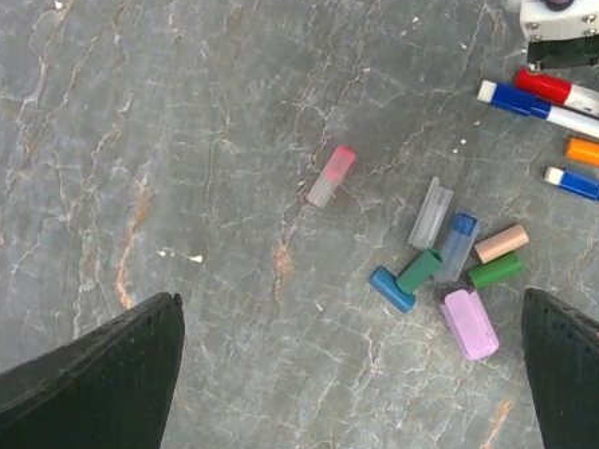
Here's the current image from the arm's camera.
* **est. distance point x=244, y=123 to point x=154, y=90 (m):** 0.063
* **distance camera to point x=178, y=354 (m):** 0.148
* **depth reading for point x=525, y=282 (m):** 0.339
